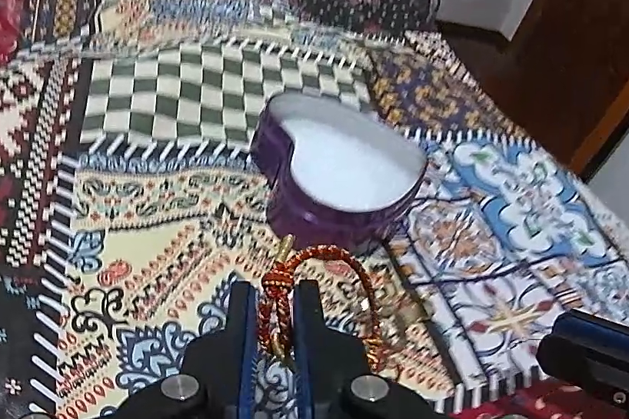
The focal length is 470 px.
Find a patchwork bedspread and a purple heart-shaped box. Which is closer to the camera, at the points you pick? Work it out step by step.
Patchwork bedspread: at (43, 211), depth: about 21.8 cm
Purple heart-shaped box: at (342, 172), depth: about 25.0 cm
Comparison: 21.8 < 25.0
Closer to the camera: patchwork bedspread
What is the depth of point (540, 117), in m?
1.857
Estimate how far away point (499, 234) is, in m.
0.280
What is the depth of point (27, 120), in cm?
24.8
